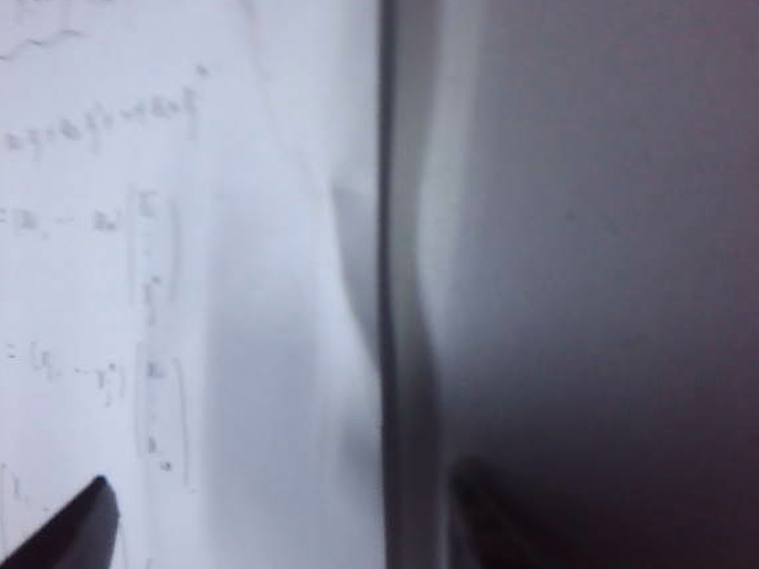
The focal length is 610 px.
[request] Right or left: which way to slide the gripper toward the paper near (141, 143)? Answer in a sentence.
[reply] To bring the tool in line with the paper near (141, 143), nudge it left.
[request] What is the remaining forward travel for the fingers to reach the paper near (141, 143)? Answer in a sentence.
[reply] Along where the gripper points, the separation between its tips and the paper near (141, 143) is 3.0 in.
